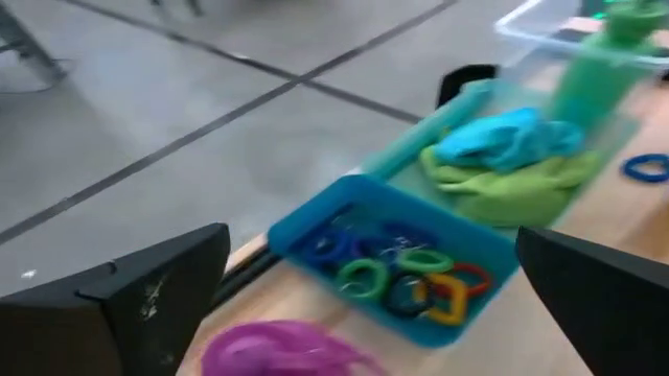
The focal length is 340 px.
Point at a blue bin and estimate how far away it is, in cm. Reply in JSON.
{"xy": [470, 241], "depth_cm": 35.2}
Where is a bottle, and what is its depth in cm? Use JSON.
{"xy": [600, 77], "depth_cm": 38.7}
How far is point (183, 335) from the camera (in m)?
0.083
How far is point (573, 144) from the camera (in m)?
0.409
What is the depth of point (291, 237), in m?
0.387
